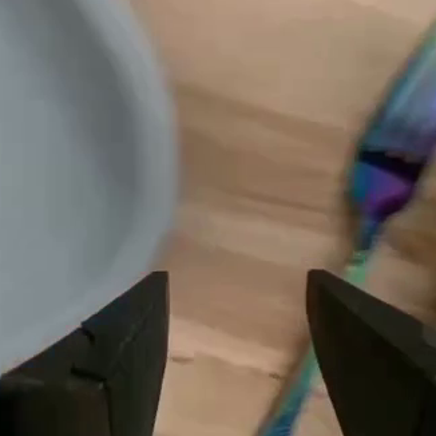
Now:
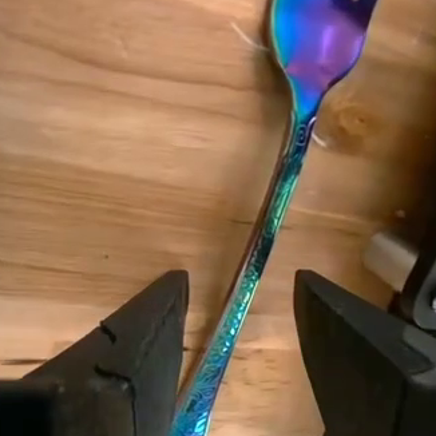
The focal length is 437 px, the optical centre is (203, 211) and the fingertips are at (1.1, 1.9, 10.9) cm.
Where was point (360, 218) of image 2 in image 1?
[419, 307]
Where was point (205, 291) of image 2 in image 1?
[295, 338]
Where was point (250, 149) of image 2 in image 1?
[334, 248]
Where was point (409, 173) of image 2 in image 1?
out of view
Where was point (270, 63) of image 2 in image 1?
[347, 197]
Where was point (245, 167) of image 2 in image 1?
[331, 260]
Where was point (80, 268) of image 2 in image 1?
[221, 306]
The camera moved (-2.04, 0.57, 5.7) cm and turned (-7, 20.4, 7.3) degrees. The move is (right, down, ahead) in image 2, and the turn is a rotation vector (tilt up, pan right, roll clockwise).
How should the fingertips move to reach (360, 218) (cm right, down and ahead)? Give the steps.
Same point in image 1: (419, 307)
Lens distortion: small
Corrected for the turn = (419, 307) rotated by (7, -20.4, -7.3) degrees = (252, 229)
Disparity in x = 252 − 360 = -108 px
Pixels from centre = 252 − 203 = 49 px
Depth = (focal length × move right − pixels from centre × move ahead) ÷ disparity = (437 × (-2.04) − 49 × 5.7) ÷ (-108) = (-891.48 − 279.3) ÷ (-108) = -1170.78 ÷ (-108) = 10.8 cm
Right of the camera = (x − centre x) × depth ÷ focal length = (360 − 203) × 10.8 ÷ 437 = 3.9 cm
Down from the camera = (y − centre y) × depth ÷ focal length = (218 − 211) × 10.8 ÷ 437 = 0.2 cm
Offset = (right, down, depth) − fingertips = (3.9, 0.2, 10.8) − (1.1, 1.9, 10.9) = (2.8, -1.7, -0.1) cm
Between the fingers? maybe
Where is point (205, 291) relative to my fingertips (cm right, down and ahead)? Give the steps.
Same point in image 1: (295, 338)
Lens distortion: small
Corrected for the turn = (295, 338) rotated by (7, -20.4, -7.3) degrees = (149, 278)
Disparity in x = 149 − 205 = -56 px
Pixels from centre = 149 − 203 = -54 px
Depth = (focal length × move right − pixels from centre × move ahead) ÷ disparity = (437 × (-2.04) − (-54) × 5.7) ÷ (-56) = (-891.48 − (-307.8)) ÷ (-56) = -583.68 ÷ (-56) = 10.4 cm
Right of the camera = (x − centre x) × depth ÷ focal length = (205 − 203) × 10.4 ÷ 437 = 0.0 cm
Down from the camera = (y − centre y) × depth ÷ focal length = (291 − 211) × 10.4 ÷ 437 = 1.9 cm
Offset = (right, down, depth) − fingertips = (0.0, 1.9, 10.4) − (1.1, 1.9, 10.9) = (-1.1, 0.0, -0.5) cm
Between the fingers? yes
